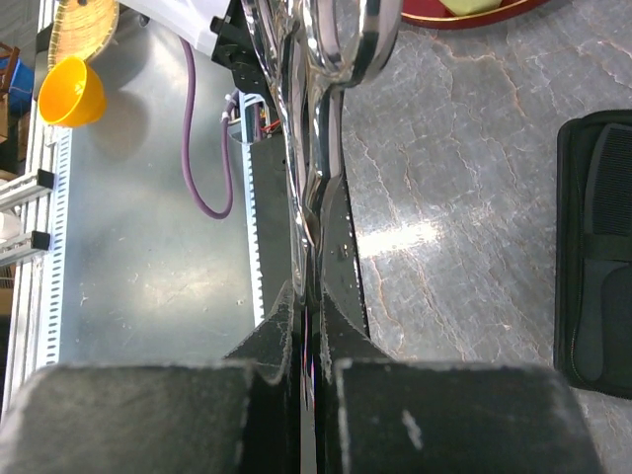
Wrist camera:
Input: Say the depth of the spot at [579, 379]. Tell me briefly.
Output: About 28.2 cm from the camera.
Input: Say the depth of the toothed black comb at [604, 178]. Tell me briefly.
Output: About 30.5 cm from the camera.
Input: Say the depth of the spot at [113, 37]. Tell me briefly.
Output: About 61.0 cm from the camera.
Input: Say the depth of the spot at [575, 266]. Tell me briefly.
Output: About 29.6 cm from the camera.
